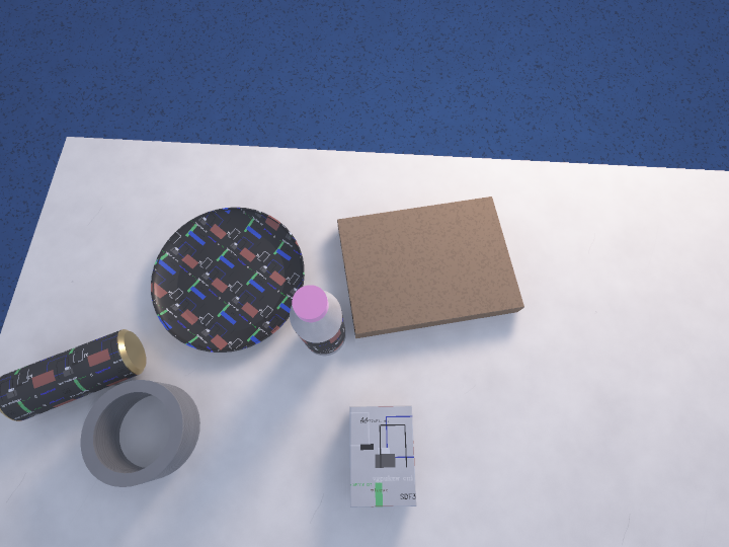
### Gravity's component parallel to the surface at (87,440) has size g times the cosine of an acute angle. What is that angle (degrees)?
89

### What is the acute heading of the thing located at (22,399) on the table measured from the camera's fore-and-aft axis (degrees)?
67

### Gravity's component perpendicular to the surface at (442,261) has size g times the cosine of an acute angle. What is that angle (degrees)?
0

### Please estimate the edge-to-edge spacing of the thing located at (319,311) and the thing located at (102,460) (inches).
5

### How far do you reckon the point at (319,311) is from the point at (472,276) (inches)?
9

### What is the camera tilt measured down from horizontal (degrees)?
71

